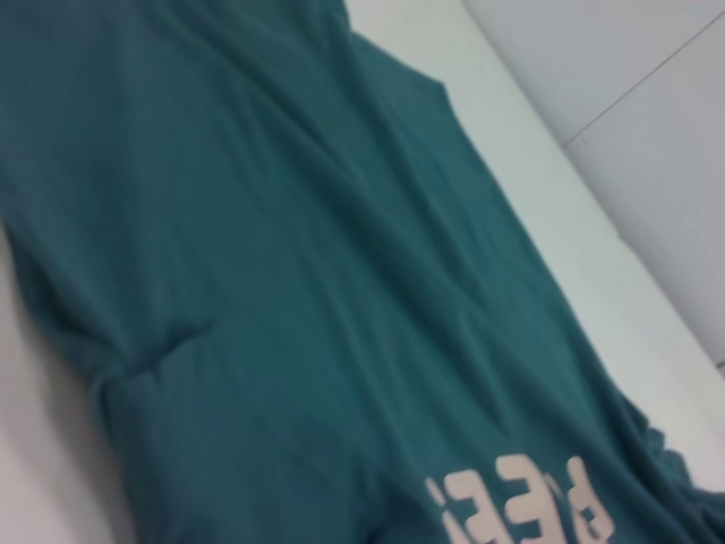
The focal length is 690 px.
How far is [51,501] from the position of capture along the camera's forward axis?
19.1cm

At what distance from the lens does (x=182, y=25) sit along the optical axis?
0.417 meters

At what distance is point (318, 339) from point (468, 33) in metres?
0.883

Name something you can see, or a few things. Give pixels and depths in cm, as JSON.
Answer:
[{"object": "shirt", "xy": [283, 283], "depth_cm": 32.5}]

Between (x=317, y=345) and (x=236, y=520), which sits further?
(x=317, y=345)

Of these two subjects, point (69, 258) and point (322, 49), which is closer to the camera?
point (69, 258)

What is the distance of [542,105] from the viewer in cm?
108.8

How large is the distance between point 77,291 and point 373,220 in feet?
0.683

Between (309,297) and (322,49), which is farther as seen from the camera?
(322,49)

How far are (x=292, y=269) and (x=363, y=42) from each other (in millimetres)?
369

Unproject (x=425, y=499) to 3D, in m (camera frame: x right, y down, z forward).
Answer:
(0.029, 0.094, 0.293)

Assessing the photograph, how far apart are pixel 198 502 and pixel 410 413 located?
0.465ft

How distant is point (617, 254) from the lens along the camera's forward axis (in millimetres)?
867

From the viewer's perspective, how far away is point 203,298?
279 millimetres

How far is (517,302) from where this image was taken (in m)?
0.518

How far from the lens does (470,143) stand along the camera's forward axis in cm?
69.3

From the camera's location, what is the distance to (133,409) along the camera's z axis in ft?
0.694

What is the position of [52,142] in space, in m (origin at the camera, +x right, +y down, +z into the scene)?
(-0.120, -0.054, 0.277)
